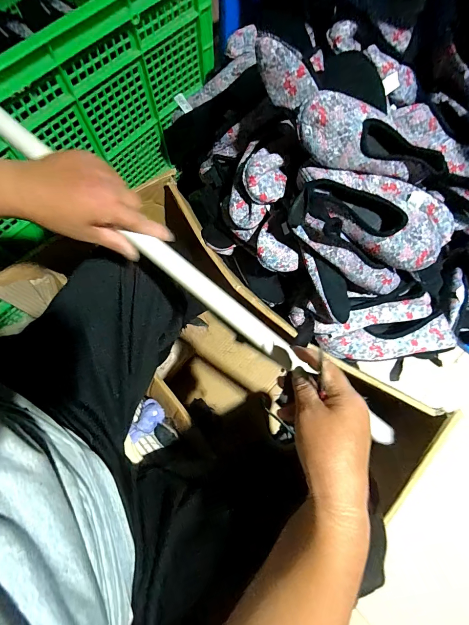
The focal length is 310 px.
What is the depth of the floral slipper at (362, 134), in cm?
48.5
